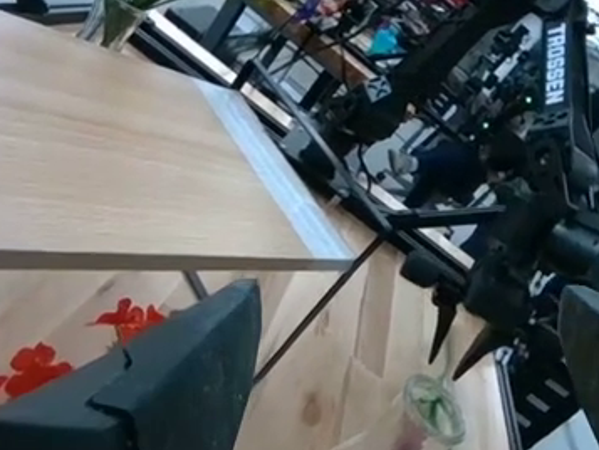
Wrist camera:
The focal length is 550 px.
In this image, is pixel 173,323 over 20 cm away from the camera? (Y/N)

N.

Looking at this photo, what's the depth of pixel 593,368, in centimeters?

About 8.8 cm.

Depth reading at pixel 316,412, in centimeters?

About 47.2 cm.

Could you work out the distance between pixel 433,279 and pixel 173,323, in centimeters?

About 50.1 cm.

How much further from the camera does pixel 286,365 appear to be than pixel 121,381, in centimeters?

About 42.7 cm.

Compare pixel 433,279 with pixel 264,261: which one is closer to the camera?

Pixel 264,261.

